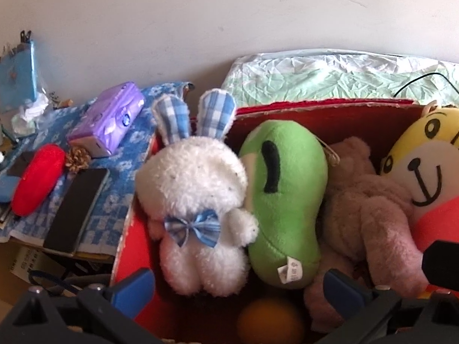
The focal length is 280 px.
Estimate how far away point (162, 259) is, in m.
0.200
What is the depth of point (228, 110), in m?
0.219
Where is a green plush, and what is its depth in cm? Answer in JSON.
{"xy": [286, 194], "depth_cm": 18.7}
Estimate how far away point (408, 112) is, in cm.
20.8
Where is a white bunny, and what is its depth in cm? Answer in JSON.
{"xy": [196, 194], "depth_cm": 17.4}
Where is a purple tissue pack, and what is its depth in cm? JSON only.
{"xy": [110, 119], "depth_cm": 44.0}
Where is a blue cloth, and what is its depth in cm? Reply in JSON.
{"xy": [114, 194], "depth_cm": 39.9}
